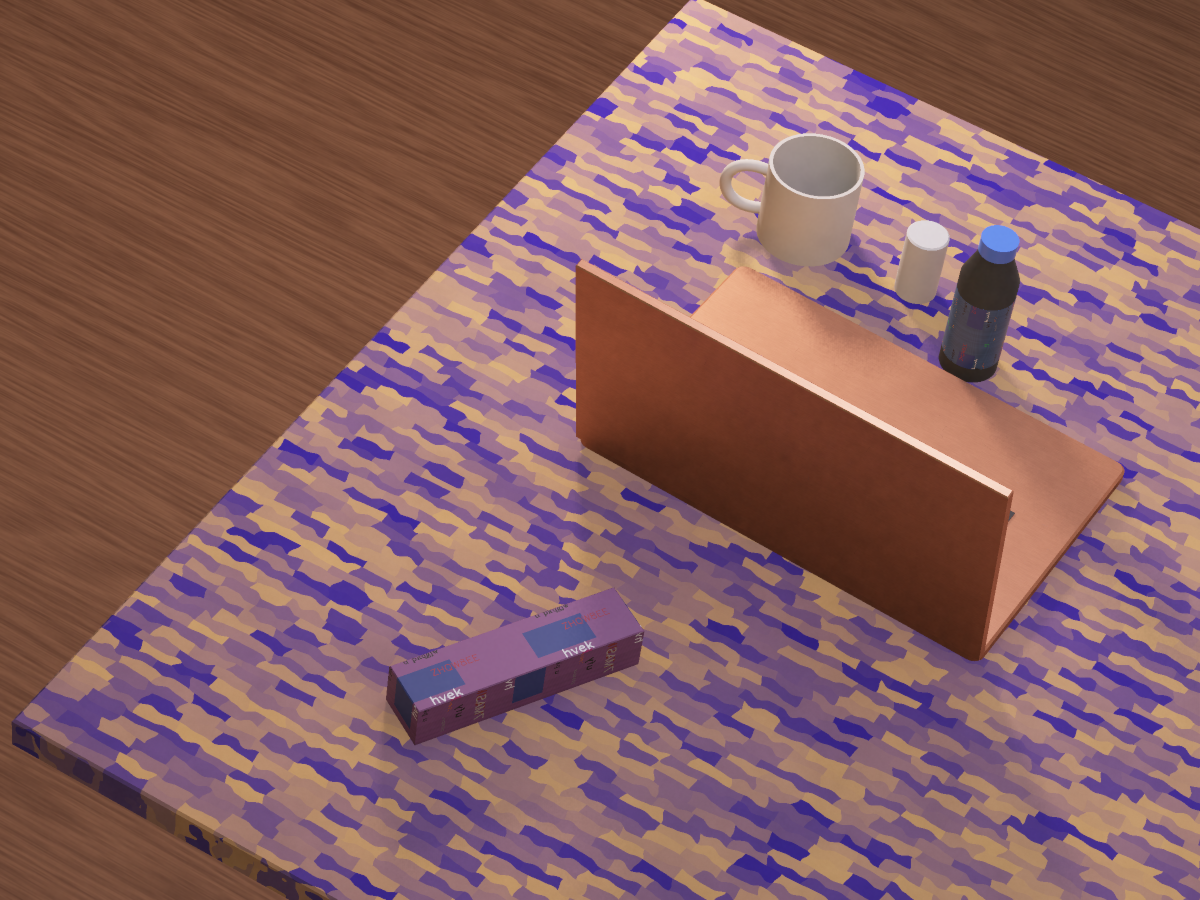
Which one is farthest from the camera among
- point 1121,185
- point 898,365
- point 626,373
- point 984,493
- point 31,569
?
point 1121,185

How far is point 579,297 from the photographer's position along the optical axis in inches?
102.11

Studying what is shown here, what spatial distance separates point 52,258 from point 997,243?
5.071ft

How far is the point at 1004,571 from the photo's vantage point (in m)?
2.697

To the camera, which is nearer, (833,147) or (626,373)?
(626,373)

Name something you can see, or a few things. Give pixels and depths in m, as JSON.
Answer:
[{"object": "laptop", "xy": [834, 453], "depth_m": 2.545}, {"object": "bottle", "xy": [982, 307], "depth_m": 2.786}]

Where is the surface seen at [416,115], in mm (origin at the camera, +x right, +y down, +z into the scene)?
(-217, -396, 4226)

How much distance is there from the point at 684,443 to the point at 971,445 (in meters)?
0.258

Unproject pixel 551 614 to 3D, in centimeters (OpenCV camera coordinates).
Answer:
(-3.5, 11.9, 258.4)

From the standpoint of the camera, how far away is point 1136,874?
253.1 cm

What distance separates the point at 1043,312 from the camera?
291.1cm

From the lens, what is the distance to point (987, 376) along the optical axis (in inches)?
112.13

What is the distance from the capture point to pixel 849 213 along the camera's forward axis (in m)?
2.892

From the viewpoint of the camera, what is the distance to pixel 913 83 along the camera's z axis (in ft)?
14.313

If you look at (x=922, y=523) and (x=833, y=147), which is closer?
(x=922, y=523)

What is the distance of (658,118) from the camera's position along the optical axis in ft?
9.909

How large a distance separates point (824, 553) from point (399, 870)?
0.420 m

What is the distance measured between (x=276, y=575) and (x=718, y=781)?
0.364 metres
